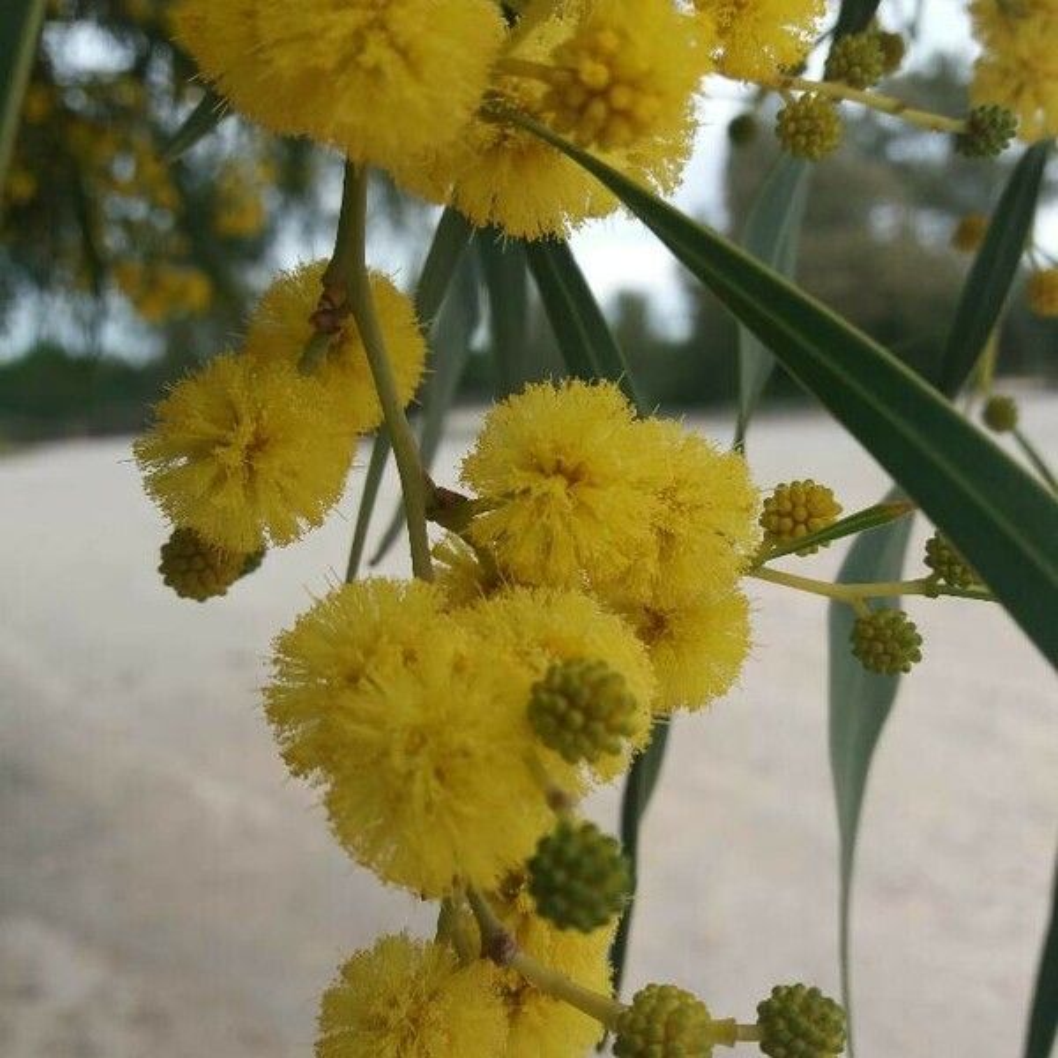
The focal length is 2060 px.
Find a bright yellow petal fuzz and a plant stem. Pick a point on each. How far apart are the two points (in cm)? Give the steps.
Bright yellow petal fuzz: pixel (245, 454), depth ≈ 12.7 cm
Plant stem: pixel (379, 364), depth ≈ 12.2 cm
Difference across the image ≈ 1.0 cm
Depth difference = 12.7 − 12.2 = 0.5 cm
Distance = √(difference across the image² + depth difference²) = √(1.0² + 0.5²) = 1.1 cm
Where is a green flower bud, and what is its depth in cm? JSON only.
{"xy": [579, 877], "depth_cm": 10.2}
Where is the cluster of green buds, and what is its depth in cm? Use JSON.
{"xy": [201, 566], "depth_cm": 14.3}
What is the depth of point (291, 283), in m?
0.137
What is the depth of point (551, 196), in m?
0.130
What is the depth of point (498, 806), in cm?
10.7
